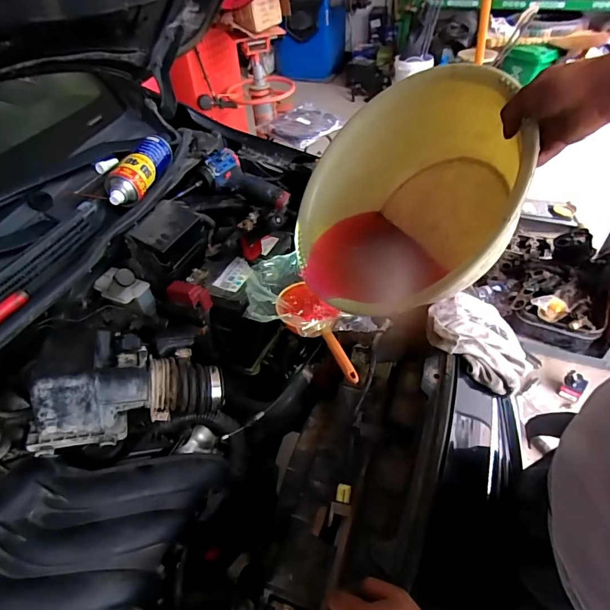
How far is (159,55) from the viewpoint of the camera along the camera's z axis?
35.18 inches

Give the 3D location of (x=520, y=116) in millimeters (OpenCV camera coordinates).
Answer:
(245, -214, 491)

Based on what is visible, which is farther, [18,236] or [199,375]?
[18,236]

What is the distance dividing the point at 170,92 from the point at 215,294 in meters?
0.541

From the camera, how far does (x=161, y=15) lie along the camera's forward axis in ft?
2.619

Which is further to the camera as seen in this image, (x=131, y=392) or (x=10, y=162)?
(x=10, y=162)

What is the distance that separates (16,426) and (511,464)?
2.645 ft

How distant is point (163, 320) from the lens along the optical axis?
0.864 m

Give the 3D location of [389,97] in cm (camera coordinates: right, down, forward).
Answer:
(12.5, -30.8, 64.0)

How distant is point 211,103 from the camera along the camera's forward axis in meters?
2.154

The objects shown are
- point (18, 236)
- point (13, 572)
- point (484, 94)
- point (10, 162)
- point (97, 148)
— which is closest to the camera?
point (13, 572)

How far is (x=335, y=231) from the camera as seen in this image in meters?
0.733

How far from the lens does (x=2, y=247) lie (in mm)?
640

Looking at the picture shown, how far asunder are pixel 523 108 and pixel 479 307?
0.328 metres

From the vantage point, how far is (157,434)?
60.1 cm

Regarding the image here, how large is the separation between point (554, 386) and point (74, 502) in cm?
155.7

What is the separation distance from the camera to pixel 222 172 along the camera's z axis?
91.5cm

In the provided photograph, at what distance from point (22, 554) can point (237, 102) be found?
2.158 meters

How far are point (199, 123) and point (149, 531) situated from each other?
0.917 metres

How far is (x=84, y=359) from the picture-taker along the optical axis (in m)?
0.530

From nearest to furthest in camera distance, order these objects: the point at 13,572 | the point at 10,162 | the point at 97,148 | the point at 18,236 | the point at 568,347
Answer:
the point at 13,572
the point at 18,236
the point at 10,162
the point at 97,148
the point at 568,347

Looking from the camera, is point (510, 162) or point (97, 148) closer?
point (510, 162)

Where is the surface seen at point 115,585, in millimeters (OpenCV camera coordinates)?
(-234, 346, 479)
